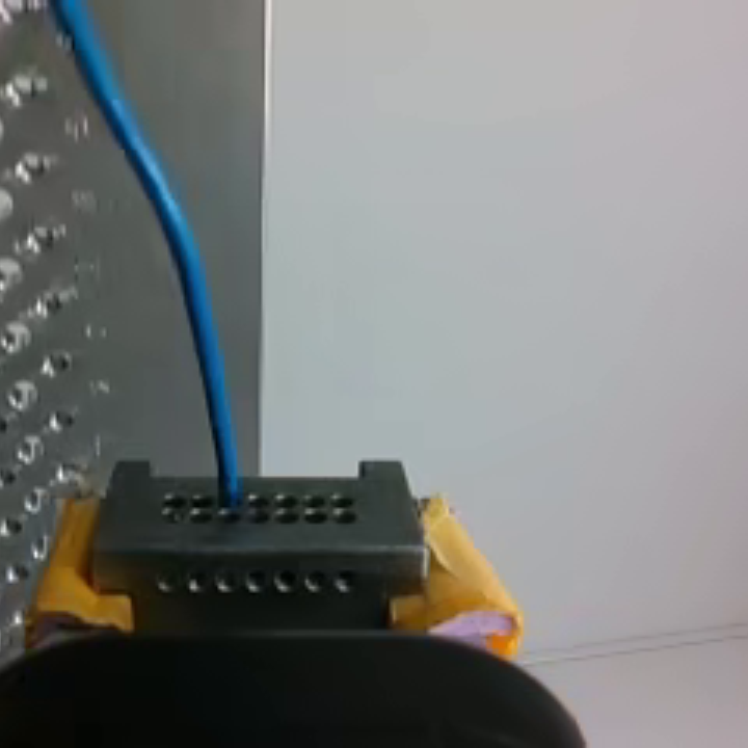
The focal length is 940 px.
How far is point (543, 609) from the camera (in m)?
1.350
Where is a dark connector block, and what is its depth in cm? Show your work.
Pixel: (294, 562)
Endpoints: (95, 546), (425, 546)
Apparent span = 425 - 95 = 330 px
Real span: about 4.1 cm
Depth = focal length * real span / apparent span = 940 * 4.1 / 330 = 11.7 cm
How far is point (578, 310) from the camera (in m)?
1.082
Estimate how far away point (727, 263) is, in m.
1.090
